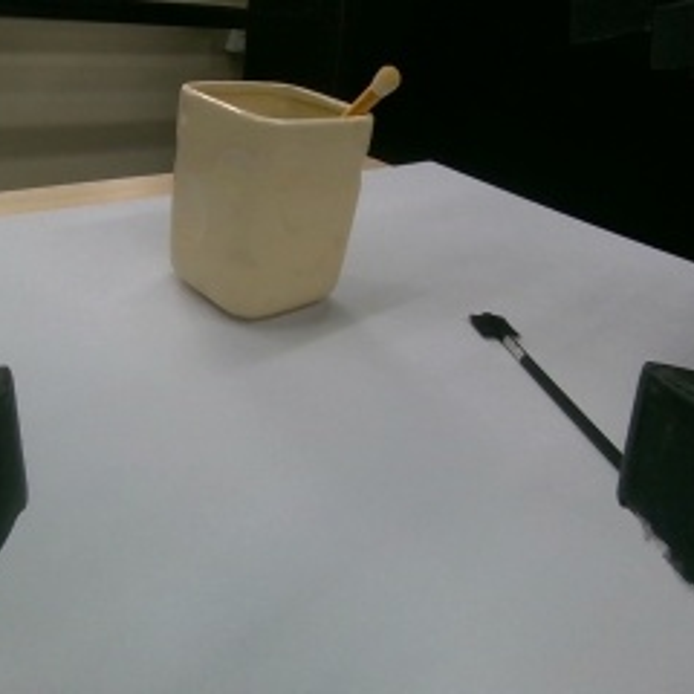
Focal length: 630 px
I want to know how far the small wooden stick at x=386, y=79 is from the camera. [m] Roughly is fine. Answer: Somewhere near 0.32 m.
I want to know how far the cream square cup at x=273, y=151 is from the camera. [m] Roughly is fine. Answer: Somewhere near 0.29 m.
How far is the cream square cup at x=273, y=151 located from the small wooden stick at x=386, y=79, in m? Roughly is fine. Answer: Close to 0.08 m.
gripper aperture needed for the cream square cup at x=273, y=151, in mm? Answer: About 97 mm across.
